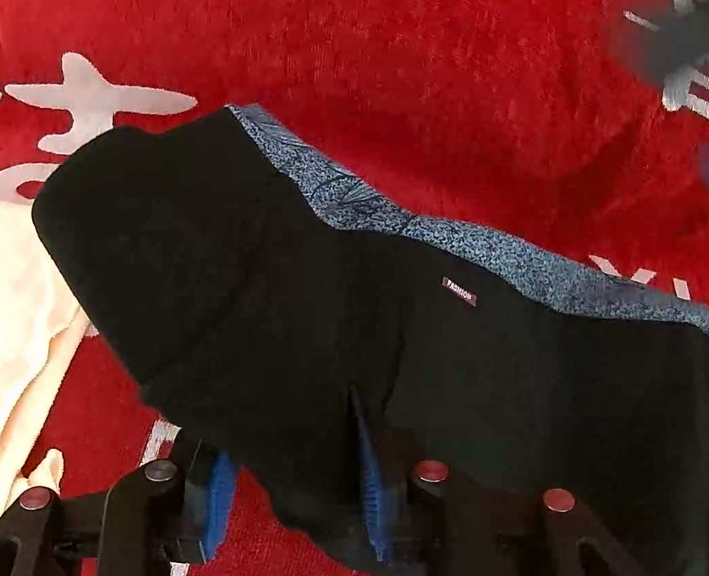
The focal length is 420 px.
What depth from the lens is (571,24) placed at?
0.585 feet

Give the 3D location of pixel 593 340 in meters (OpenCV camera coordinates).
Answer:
(0.130, 0.028, 0.203)

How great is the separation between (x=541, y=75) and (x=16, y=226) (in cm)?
32.7

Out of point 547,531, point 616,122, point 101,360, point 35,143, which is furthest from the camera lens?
point 35,143

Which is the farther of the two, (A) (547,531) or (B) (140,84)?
(B) (140,84)

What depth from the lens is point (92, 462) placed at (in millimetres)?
144

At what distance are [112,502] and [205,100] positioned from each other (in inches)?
10.17

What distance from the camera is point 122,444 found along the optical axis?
152 mm

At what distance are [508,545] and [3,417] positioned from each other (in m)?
0.201

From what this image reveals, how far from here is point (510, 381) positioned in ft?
0.586

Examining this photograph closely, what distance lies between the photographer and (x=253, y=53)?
0.221 meters

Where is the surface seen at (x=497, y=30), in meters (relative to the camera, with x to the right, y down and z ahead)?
(0.083, -0.138, 0.191)

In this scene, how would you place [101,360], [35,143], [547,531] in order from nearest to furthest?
[547,531] < [101,360] < [35,143]

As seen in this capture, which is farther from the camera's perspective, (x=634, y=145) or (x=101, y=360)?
(x=634, y=145)

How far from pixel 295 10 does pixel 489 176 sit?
15.7cm

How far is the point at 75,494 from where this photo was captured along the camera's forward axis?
0.134m

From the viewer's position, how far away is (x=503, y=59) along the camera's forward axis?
202mm

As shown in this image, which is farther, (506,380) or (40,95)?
(40,95)

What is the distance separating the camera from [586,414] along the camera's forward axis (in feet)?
0.571

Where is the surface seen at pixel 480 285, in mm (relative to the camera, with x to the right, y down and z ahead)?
(63, -1, 206)

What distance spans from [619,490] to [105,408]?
0.233 metres

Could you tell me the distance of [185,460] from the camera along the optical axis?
8.0 cm

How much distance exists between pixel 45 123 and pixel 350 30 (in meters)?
0.259
